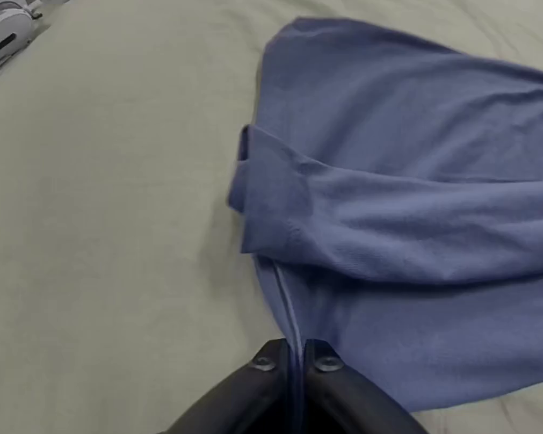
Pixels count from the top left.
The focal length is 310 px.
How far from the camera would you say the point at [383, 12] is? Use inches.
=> 11.1 in.
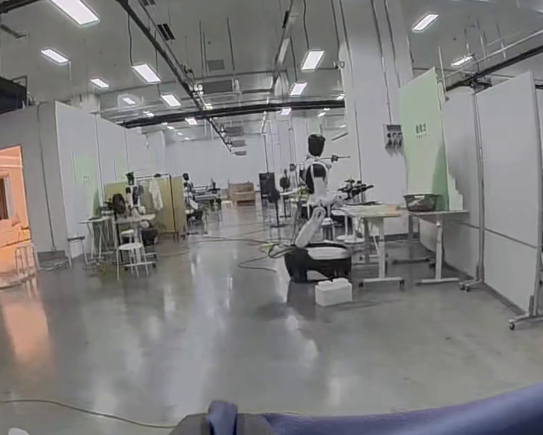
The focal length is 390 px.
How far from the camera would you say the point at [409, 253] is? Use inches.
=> 175.5 in.
